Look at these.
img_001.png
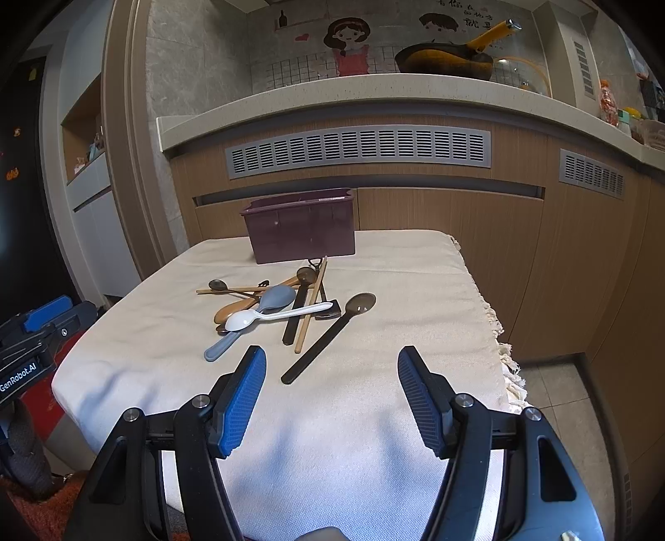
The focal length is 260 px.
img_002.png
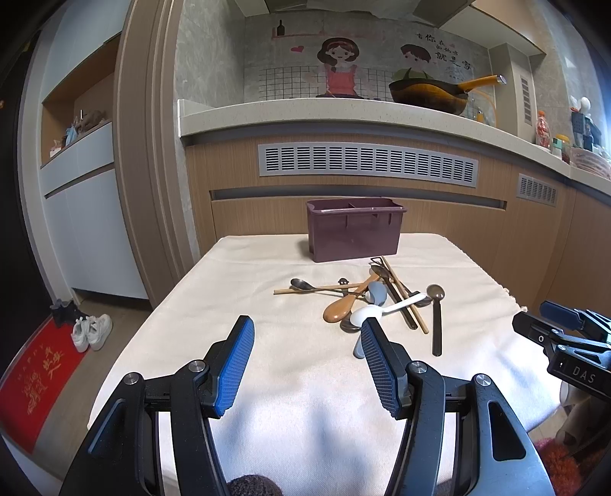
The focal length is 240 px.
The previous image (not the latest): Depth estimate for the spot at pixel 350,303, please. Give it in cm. 31.6
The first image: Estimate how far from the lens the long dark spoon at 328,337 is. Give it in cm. 26.6
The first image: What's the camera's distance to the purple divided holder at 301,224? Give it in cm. 40.9
